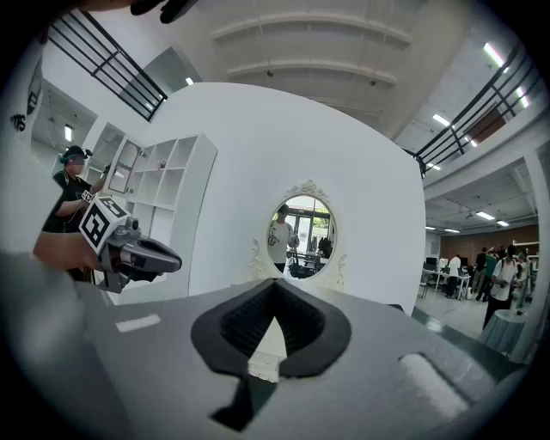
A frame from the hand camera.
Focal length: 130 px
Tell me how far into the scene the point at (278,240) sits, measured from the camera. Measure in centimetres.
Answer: About 84.7 centimetres.
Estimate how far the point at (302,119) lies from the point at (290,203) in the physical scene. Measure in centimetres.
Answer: Around 76.7 centimetres.
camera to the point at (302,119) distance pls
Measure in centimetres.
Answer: I'd say 94.4 centimetres.
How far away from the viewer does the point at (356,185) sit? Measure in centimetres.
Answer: It's 80.3 centimetres away.
